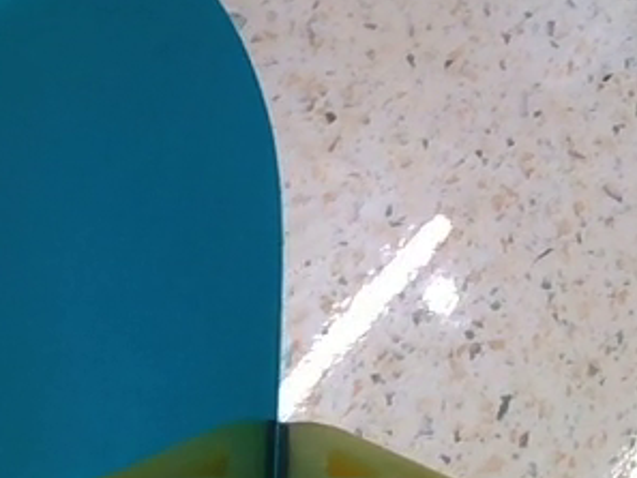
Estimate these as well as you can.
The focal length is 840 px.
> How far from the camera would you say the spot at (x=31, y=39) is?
13.8 centimetres
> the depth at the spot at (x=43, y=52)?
13.9 centimetres
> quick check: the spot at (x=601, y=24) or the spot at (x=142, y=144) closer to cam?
the spot at (x=142, y=144)
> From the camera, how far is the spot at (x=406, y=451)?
17.2 centimetres
